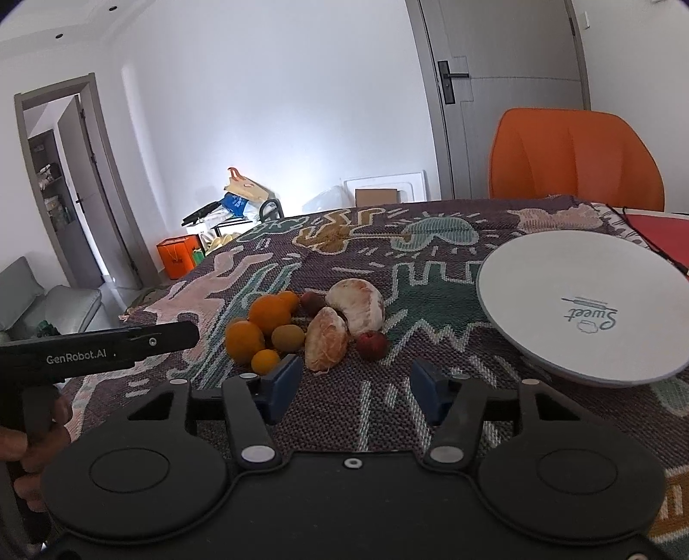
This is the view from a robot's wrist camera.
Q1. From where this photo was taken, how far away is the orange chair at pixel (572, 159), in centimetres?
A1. I'd estimate 61.1cm.

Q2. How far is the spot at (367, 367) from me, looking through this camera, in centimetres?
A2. Looks like 24.1cm.

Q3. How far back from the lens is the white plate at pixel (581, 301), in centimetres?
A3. 23.3cm, roughly.

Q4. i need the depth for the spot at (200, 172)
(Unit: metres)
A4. Approximately 2.056m.

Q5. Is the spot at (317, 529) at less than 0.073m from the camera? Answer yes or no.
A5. Yes

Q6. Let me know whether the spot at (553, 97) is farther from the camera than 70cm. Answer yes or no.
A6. Yes

